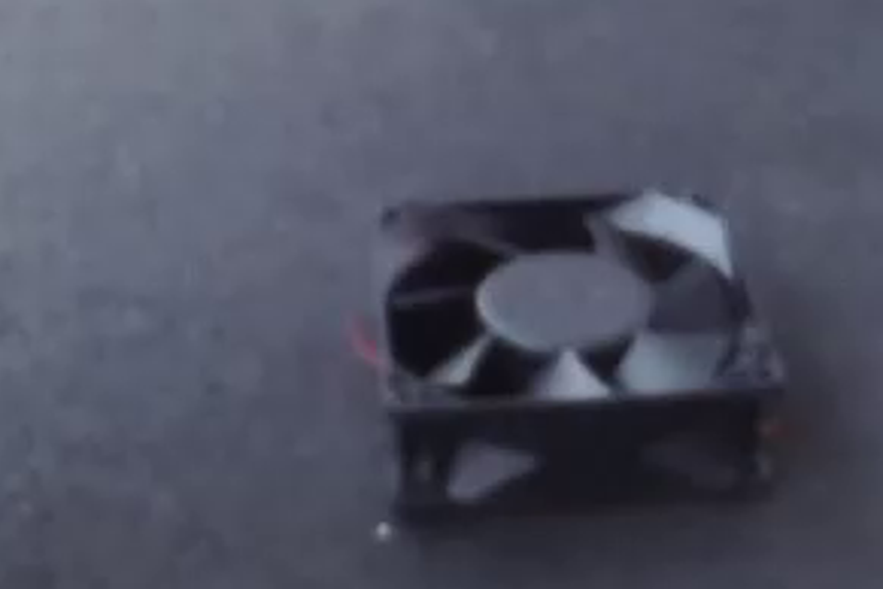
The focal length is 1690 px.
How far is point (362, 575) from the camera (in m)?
0.371
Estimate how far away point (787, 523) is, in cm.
37.5
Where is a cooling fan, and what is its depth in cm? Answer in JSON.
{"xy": [578, 341], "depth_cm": 38.9}
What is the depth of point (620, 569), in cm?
36.8
